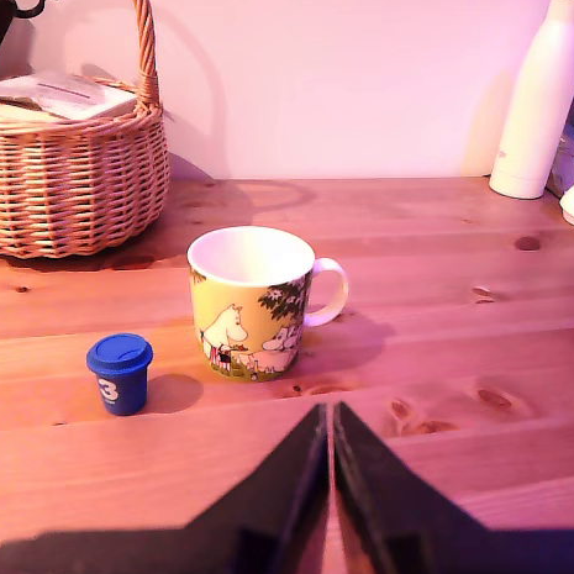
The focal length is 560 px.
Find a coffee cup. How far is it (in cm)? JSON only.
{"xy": [256, 303], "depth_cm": 33.5}
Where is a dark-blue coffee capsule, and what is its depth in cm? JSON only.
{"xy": [120, 373], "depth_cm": 31.2}
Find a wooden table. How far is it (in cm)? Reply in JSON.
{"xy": [500, 354], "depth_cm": 42.1}
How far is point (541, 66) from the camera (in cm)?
64.9
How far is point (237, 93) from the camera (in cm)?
65.9
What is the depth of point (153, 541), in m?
0.057
